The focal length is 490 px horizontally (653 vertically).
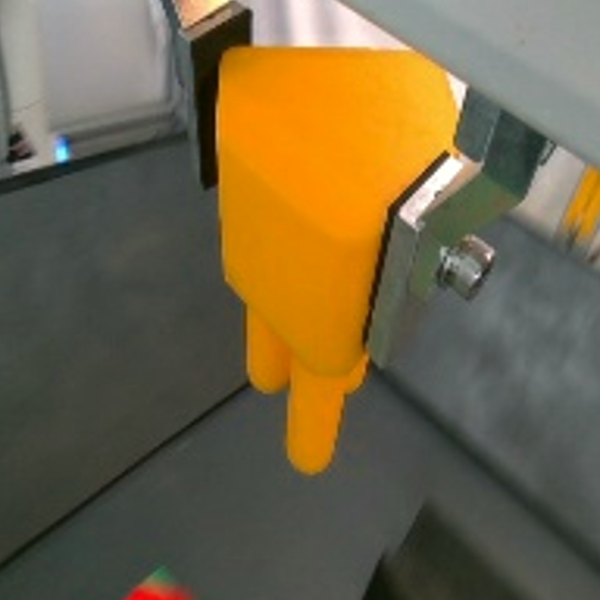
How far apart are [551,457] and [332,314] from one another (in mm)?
486

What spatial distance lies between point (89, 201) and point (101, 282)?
57mm

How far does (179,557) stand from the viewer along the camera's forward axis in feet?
1.317

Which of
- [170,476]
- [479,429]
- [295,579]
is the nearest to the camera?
[295,579]

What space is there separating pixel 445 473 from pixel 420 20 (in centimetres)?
50.1

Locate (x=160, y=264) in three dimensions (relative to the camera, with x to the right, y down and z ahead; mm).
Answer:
(-139, -27, 482)

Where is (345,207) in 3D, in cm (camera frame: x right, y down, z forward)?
(1.1, -1.7, 12.2)

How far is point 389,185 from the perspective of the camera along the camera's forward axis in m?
0.126

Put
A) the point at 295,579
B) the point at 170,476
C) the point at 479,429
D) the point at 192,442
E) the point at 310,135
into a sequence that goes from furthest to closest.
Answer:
1. the point at 479,429
2. the point at 192,442
3. the point at 170,476
4. the point at 295,579
5. the point at 310,135

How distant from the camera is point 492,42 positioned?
0.073 metres

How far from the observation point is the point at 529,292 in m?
0.576

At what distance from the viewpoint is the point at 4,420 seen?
37.0 centimetres

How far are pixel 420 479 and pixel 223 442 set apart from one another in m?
0.209

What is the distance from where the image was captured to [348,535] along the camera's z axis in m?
0.453

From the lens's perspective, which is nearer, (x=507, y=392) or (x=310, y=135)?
(x=310, y=135)

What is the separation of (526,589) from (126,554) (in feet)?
1.199

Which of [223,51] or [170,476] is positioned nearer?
[223,51]

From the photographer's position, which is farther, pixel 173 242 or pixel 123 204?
pixel 173 242

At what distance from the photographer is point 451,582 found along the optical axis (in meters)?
0.430

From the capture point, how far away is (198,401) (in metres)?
0.496

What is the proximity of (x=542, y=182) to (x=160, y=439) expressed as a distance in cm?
54.1

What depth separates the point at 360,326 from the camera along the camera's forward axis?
0.136m

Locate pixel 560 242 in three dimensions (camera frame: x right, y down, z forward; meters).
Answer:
(0.323, -0.053, 0.631)
